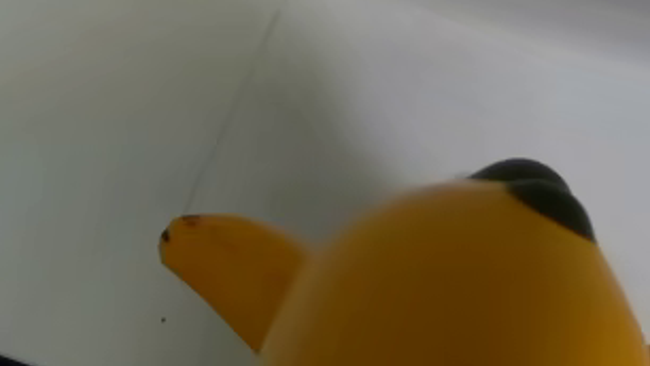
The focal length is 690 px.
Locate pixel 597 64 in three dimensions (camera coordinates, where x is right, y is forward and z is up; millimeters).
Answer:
(83, 199, 36)

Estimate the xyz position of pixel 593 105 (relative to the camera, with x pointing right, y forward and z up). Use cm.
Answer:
(7.9, 19.4, 2.3)

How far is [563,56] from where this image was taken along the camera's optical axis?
20.2cm

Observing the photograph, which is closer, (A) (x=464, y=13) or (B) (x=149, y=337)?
(B) (x=149, y=337)

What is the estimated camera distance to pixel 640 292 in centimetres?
17.2

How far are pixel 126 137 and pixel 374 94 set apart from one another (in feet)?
0.240

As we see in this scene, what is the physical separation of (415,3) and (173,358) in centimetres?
12.5

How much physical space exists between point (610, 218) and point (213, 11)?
136mm

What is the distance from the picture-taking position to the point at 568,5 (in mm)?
209

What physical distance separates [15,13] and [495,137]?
0.518 ft

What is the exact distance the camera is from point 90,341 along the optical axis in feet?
0.606

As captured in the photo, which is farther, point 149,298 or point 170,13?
point 170,13

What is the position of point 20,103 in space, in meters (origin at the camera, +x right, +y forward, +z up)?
(-0.090, 0.215, 0.024)

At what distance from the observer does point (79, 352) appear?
184 millimetres

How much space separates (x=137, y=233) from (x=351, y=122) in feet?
0.216

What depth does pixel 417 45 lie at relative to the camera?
20.9cm

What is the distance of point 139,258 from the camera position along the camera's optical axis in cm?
19.1

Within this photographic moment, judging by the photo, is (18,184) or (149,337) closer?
(149,337)

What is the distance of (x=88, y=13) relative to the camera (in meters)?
0.227

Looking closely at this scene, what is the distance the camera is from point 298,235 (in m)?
0.189

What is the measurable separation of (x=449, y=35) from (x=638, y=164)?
0.225 feet
